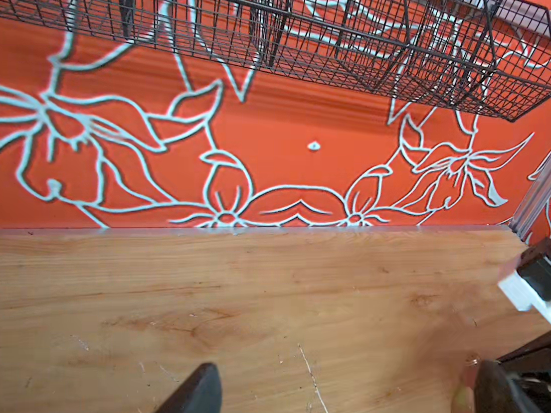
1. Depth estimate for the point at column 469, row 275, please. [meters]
about 0.551 m
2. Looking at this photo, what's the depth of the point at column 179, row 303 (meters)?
about 0.435 m
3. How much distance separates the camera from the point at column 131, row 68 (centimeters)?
about 42.3 cm
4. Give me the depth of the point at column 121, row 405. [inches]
about 13.7 in
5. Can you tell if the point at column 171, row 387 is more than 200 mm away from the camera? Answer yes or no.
yes
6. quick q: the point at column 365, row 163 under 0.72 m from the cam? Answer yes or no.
yes
